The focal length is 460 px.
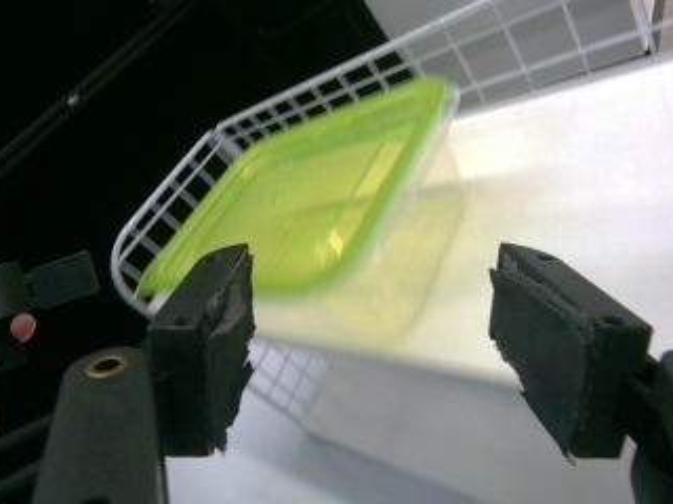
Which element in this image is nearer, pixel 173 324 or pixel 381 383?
pixel 173 324

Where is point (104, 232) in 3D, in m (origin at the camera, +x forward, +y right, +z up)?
(1.098, -0.561, 0.048)

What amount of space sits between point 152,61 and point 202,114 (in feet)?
0.573

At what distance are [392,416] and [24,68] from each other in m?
1.074

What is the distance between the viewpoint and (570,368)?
0.256 feet

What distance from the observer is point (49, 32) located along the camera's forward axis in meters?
0.996

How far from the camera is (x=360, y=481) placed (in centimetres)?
37.5

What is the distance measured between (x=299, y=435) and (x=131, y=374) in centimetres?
41.4

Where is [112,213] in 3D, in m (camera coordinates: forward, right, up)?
(1.107, -0.545, 0.095)

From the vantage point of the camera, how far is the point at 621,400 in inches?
2.93

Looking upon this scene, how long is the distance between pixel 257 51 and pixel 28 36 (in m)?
0.545

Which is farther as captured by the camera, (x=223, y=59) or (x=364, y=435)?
(x=223, y=59)

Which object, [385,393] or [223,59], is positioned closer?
[385,393]

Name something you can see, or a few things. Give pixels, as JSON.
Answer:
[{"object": "container", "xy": [310, 211]}]

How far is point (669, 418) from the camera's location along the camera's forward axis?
6.2 cm

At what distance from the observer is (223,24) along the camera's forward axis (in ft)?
4.056

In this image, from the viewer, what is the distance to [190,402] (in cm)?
7.5

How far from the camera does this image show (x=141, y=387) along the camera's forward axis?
0.064 meters
